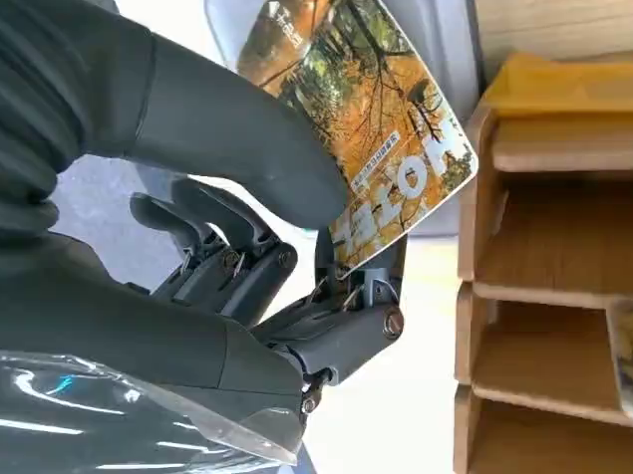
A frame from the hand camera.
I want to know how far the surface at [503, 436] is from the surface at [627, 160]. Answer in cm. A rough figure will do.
8 centimetres.
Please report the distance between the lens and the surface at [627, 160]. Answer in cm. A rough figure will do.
8 centimetres.
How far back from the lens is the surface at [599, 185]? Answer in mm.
119 millimetres.
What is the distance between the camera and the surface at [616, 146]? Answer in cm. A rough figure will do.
8 centimetres.
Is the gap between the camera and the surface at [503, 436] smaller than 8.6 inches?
Yes.
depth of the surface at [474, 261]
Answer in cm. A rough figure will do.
9 centimetres.
